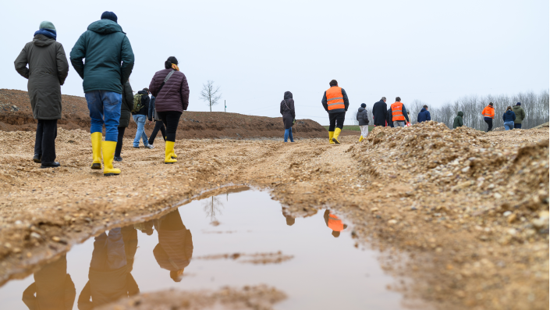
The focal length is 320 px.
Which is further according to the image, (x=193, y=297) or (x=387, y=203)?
(x=387, y=203)

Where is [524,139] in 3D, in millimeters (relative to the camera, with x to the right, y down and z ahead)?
(6000, -375, 7578)

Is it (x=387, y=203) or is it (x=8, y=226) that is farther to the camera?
(x=387, y=203)

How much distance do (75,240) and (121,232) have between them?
34cm

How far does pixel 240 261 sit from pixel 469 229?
1.60m

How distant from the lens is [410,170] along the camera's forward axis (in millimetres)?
3834

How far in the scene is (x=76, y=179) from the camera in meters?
4.29

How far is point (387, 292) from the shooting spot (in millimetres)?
1648

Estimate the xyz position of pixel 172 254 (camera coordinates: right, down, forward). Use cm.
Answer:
(-75, 72, 231)

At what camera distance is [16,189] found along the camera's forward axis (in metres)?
3.69

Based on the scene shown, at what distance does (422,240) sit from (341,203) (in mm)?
1191

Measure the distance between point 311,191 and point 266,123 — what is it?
2069 cm

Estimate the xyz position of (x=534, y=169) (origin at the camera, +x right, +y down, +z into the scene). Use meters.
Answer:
(2.02, 0.11, 2.46)

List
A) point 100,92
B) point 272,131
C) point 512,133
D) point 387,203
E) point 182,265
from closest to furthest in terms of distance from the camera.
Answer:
1. point 182,265
2. point 387,203
3. point 100,92
4. point 512,133
5. point 272,131

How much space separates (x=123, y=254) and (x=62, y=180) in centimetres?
260

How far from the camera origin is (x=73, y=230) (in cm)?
260

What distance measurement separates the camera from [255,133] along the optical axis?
22641mm

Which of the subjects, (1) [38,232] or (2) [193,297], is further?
(1) [38,232]

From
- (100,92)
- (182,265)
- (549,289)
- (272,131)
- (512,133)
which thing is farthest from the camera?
(272,131)

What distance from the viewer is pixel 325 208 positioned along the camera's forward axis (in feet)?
10.6

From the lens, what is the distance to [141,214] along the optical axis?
123 inches

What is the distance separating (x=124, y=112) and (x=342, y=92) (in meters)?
5.66

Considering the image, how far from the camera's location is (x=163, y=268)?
82.0 inches
